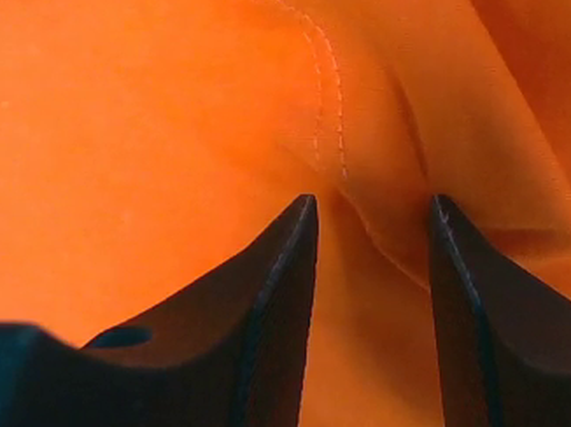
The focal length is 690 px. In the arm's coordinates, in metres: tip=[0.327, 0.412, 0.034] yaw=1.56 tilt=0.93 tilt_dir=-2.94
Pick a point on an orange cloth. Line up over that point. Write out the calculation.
Orange cloth: pixel (342, 98)
Spot straight below the gripper: (381, 207)
Offset right in the picture ≈ -0.008 m
Offset up in the picture ≈ 0.025 m
Picture right, in the arm's axes = (cos(yaw), sin(yaw)) = (cos(1.56), sin(1.56)) = (0.011, 1.000)
Picture up, in the arm's axes = (-sin(yaw), cos(yaw)) = (-1.000, 0.011)
Move = offset right · picture right + offset up · picture up = -0.008 · (0.011, 1.000) + 0.025 · (-1.000, 0.011) = (-0.025, -0.008) m
Target = tip + move = (0.327, 0.412) + (-0.025, -0.008) = (0.302, 0.404) m
Length of the move = √((-0.025)² + (-0.008)²) = 0.026 m
Lined up already (within 0.02 m)? 0.026 ≥ 0.02, so no
